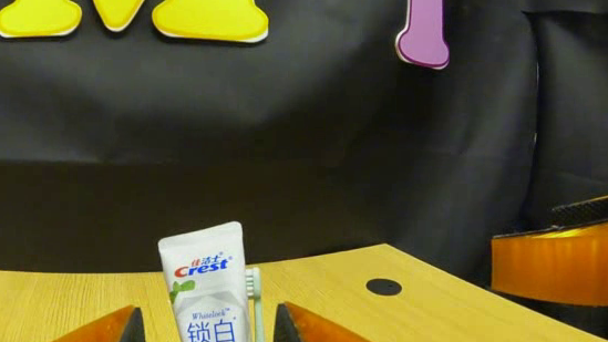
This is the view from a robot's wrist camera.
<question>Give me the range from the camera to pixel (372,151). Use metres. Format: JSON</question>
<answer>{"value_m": 0.586}</answer>
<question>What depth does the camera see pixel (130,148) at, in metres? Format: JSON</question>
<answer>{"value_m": 0.404}</answer>
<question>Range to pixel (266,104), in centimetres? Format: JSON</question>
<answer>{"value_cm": 47.3}</answer>
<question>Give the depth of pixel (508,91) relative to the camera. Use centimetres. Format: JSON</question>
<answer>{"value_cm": 74.1}</answer>
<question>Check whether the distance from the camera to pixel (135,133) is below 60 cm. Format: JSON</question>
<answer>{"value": true}</answer>
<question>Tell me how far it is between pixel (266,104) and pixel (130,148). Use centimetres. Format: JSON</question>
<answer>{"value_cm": 19.4}</answer>
